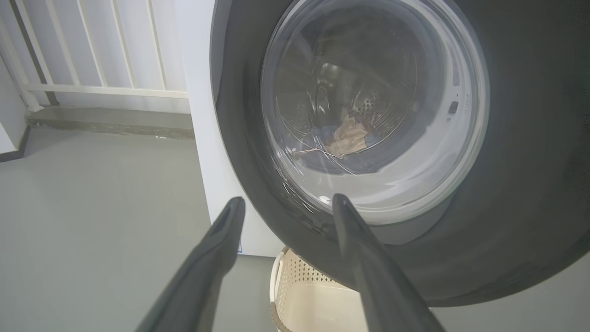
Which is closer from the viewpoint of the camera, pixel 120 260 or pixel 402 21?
pixel 402 21

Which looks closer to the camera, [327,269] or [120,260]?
[327,269]

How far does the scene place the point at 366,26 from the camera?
36.7 centimetres

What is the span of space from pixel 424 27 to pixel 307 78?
0.676 ft

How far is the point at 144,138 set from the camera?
4.376 ft

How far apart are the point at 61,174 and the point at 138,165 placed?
315mm

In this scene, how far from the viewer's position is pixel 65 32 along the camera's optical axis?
1094mm

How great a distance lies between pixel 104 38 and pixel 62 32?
227 mm

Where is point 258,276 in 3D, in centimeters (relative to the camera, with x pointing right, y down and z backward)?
(-10.6, 27.1, -60.9)

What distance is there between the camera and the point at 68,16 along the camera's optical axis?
1.051m

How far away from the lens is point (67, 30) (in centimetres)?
109.1

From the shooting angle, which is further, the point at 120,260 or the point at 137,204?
the point at 137,204

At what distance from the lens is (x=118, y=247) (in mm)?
654

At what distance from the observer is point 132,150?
3.903 ft

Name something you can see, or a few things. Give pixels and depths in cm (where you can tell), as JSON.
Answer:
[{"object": "door glass", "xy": [373, 111]}, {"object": "white railing", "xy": [92, 88], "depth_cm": 127.1}]

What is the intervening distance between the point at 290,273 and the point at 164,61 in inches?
50.41

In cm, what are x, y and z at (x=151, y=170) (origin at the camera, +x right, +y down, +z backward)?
(-67.5, -3.0, -102.5)

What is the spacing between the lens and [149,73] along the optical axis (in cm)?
123.1
